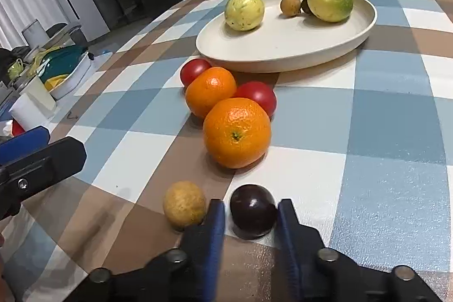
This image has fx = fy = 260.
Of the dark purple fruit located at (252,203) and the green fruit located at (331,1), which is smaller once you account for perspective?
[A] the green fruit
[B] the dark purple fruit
B

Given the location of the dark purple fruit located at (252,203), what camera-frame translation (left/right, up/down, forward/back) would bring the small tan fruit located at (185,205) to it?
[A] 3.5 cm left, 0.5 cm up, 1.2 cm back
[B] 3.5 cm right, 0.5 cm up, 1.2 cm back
B

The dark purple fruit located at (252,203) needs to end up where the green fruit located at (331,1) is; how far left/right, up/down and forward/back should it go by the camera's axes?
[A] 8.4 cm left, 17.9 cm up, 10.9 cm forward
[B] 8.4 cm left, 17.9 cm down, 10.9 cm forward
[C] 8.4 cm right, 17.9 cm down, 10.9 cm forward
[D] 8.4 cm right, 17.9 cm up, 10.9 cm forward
D

